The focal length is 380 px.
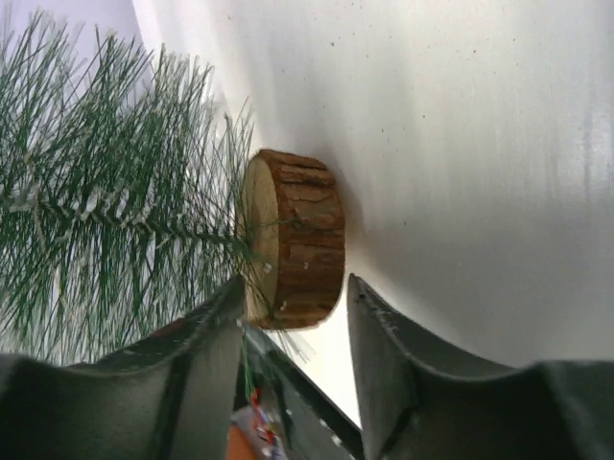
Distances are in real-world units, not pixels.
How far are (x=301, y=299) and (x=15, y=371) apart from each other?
117mm

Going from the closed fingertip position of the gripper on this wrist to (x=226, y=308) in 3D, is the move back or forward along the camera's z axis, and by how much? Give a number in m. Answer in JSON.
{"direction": "back", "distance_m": 0.041}

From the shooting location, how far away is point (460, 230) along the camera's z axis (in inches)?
4.29

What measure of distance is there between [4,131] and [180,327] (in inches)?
4.67

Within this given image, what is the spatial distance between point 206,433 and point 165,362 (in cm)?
2.8

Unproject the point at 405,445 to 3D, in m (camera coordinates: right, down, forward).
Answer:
(0.019, 0.040, 0.070)

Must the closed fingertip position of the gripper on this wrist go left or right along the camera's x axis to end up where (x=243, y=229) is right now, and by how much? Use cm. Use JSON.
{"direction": "left", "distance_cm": 2.4}

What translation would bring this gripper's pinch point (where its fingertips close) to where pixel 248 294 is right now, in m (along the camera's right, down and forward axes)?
(-0.021, 0.006, 0.011)

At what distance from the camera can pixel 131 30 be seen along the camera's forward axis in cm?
60.9

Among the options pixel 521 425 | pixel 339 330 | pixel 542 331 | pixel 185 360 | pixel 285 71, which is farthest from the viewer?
pixel 339 330

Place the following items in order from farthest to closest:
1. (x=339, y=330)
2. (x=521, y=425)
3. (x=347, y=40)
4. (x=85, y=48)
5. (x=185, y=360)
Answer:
(x=85, y=48)
(x=339, y=330)
(x=347, y=40)
(x=185, y=360)
(x=521, y=425)

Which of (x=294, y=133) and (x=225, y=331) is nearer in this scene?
(x=225, y=331)

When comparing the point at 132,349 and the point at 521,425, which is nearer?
the point at 521,425

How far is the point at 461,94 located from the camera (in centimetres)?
9.6

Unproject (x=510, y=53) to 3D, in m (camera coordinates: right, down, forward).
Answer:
(0.045, -0.040, 0.082)

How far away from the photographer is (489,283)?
105mm

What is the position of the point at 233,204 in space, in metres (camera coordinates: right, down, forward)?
(-0.033, -0.013, 0.167)

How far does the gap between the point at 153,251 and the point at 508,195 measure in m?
0.132

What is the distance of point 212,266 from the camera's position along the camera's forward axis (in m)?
0.161

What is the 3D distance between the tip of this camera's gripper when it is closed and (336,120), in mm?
68

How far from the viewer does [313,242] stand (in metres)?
0.141

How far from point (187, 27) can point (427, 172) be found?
298 mm

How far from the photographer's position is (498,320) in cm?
10.5

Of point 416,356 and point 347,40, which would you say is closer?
point 416,356

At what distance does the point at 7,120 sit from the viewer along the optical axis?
144 mm

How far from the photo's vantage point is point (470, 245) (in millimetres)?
107

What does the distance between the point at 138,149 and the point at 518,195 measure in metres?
0.138
